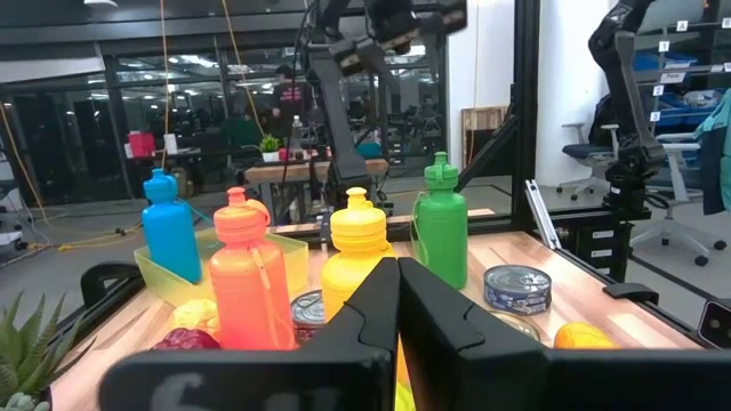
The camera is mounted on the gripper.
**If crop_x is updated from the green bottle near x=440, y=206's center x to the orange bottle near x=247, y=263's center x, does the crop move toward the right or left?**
left

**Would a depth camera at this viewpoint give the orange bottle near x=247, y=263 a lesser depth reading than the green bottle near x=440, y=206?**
yes

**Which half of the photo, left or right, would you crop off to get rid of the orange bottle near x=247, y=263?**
left

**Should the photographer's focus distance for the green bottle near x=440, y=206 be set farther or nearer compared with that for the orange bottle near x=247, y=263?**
farther

